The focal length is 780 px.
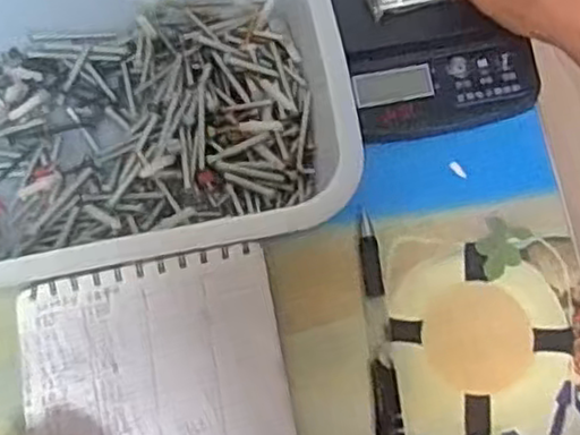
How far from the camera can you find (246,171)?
476 mm

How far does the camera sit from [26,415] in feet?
1.446

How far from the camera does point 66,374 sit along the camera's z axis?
0.447 m

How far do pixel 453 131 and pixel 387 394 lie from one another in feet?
0.555

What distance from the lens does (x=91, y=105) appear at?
1.667ft

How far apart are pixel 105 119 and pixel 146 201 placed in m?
0.066

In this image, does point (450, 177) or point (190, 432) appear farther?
point (450, 177)

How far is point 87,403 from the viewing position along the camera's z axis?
440 mm

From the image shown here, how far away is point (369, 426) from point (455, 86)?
21.4 cm

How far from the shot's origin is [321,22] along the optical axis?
1.478ft

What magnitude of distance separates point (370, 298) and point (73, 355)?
17.0 cm

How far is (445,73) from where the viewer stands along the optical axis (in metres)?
0.483

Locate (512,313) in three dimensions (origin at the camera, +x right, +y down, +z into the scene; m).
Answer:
(0.129, 0.055, 0.442)

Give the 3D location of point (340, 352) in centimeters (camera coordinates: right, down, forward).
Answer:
(2.9, 7.7, 44.6)

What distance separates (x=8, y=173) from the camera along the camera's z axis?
1.623 feet

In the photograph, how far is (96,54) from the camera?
516mm

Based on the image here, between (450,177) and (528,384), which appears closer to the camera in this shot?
(528,384)

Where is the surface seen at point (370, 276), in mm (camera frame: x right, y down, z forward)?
(47, 35, 452)

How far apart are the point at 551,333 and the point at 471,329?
45mm

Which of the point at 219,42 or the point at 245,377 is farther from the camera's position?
the point at 219,42

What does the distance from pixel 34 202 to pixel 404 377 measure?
24.3cm
